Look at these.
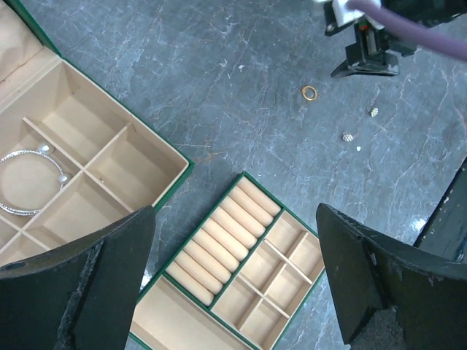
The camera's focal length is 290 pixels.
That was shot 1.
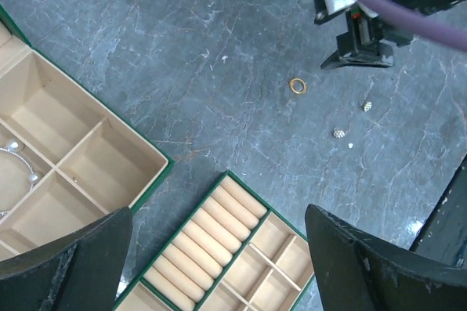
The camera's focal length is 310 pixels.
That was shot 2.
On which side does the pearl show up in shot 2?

Left.

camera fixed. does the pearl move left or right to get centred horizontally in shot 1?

Right.

